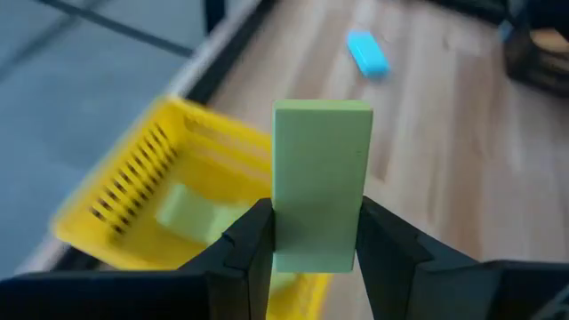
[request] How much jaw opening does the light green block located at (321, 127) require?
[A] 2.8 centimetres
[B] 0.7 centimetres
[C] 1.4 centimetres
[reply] A
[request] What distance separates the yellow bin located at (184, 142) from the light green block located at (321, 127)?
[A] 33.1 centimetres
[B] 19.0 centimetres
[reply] B
